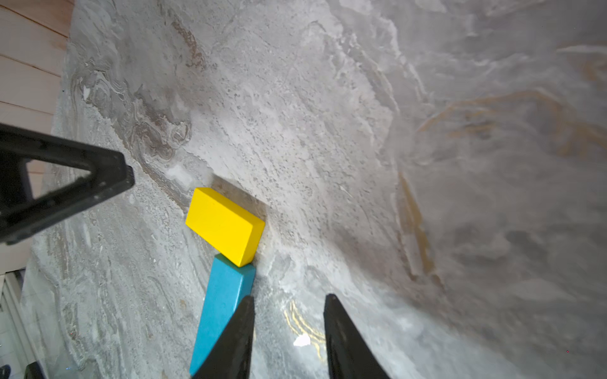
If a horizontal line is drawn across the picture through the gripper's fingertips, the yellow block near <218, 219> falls above it.
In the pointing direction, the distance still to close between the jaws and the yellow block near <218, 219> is 6.2 cm.
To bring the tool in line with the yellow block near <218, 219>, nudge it left.
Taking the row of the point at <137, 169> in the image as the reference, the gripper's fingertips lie below it.
